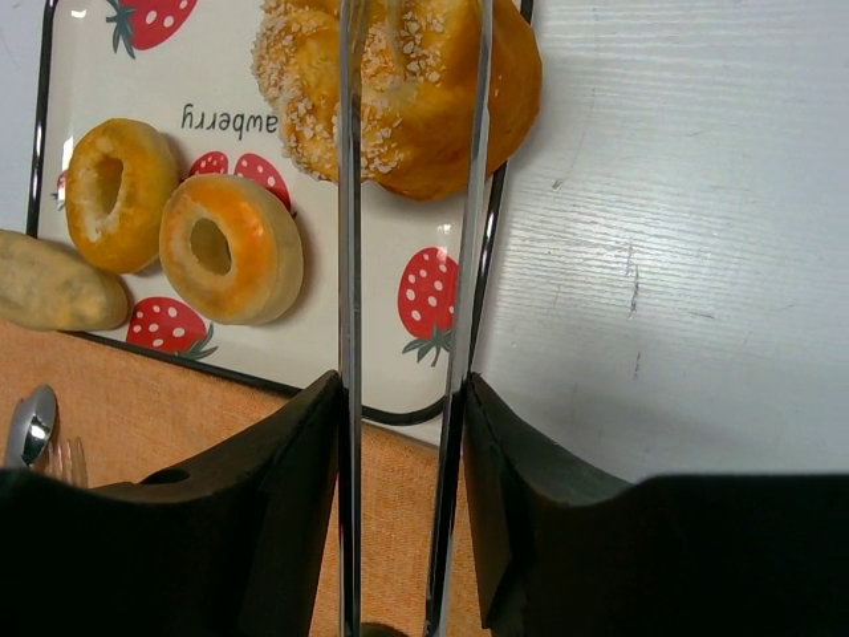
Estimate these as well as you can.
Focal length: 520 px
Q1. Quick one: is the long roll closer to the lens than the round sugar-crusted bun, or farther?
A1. farther

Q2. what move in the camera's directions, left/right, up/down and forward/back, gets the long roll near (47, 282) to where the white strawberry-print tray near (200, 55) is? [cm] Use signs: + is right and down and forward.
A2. +10.9, -14.9, -0.9

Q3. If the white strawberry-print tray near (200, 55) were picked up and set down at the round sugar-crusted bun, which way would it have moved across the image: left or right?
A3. right

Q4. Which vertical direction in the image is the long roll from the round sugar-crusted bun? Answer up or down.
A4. down

